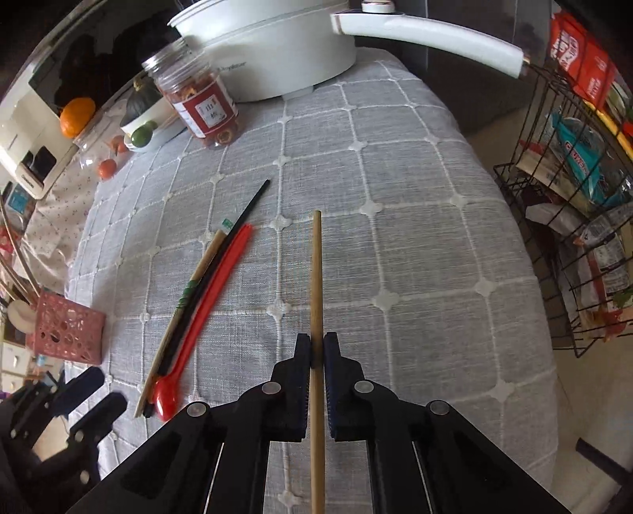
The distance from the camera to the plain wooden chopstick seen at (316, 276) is 0.13 m.
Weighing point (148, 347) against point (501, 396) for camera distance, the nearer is point (501, 396).
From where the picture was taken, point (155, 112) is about 0.22 m away.
